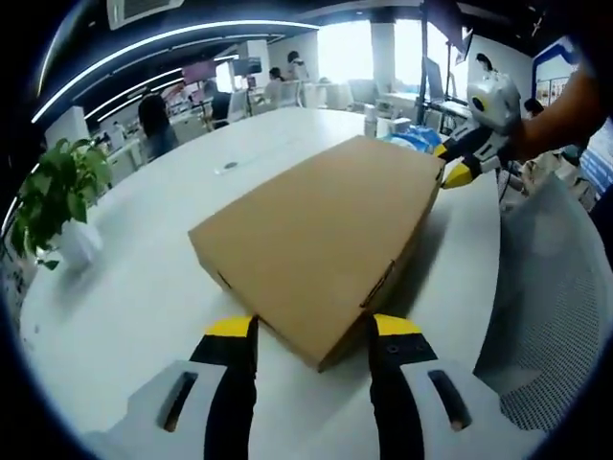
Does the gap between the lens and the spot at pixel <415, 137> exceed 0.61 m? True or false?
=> false
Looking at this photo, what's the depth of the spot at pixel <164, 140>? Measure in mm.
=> 1874 mm
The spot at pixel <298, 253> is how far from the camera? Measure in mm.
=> 129 mm
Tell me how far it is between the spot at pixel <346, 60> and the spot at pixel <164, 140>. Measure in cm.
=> 430.5 cm
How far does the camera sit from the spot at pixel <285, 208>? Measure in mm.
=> 163 mm
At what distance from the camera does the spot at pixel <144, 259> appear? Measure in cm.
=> 25.6 cm
